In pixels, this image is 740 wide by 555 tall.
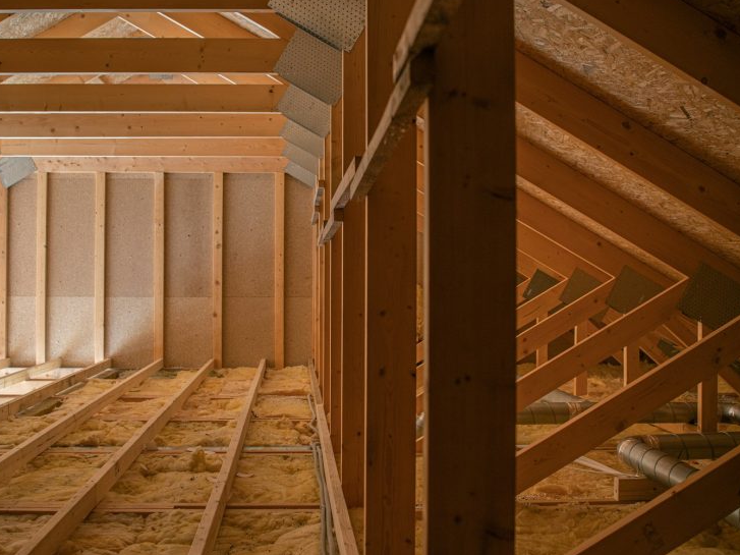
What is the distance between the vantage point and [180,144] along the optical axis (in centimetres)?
610

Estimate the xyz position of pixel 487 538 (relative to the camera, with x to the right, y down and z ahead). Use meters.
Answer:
(0.17, 0.39, 0.93)

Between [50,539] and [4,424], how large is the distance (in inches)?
84.6

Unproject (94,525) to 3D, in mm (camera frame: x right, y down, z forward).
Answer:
(-1090, 982, 2332)

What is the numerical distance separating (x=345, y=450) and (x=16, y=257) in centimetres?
586

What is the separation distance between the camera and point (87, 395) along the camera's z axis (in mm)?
4822

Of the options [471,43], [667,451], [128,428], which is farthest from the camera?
[128,428]

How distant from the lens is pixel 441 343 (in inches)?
35.9

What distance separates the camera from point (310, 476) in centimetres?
301

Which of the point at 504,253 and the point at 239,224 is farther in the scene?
the point at 239,224

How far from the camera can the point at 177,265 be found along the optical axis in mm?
6801

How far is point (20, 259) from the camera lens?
6.61m

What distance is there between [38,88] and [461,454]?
437 cm

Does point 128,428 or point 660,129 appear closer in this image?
point 660,129

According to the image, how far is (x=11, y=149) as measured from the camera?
19.2ft

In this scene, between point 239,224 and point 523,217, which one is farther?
point 239,224

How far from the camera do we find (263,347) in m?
6.89

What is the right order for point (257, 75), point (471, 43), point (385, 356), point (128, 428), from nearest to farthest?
point (471, 43)
point (385, 356)
point (128, 428)
point (257, 75)

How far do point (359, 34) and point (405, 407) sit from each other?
151cm

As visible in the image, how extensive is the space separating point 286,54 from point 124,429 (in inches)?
96.7

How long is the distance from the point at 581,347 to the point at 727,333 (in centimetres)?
83

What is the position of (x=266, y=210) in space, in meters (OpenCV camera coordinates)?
(-1.20, -0.77, 6.93)

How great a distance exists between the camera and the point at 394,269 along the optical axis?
1.72 meters
